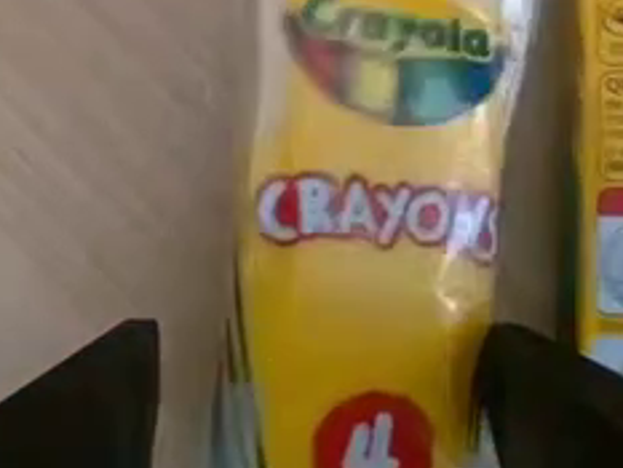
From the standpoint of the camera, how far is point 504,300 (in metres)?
0.122

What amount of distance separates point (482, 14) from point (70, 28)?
0.190 ft

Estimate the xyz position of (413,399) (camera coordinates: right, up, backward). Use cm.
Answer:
(1.1, -1.9, -10.1)

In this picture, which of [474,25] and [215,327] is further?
[215,327]

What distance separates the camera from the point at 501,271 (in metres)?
0.122

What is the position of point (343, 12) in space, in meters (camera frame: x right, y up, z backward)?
(0.004, 0.026, -0.099)

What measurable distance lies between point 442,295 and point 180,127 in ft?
0.147

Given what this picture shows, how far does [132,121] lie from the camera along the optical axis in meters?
0.121

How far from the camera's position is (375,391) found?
10.0cm

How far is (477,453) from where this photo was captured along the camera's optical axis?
4.16 inches

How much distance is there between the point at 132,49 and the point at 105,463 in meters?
0.064

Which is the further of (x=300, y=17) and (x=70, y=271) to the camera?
(x=70, y=271)

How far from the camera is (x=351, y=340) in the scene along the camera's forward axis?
100 millimetres

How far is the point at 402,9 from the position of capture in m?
0.100

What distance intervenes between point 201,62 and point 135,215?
24 millimetres

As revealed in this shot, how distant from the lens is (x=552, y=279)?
0.122m
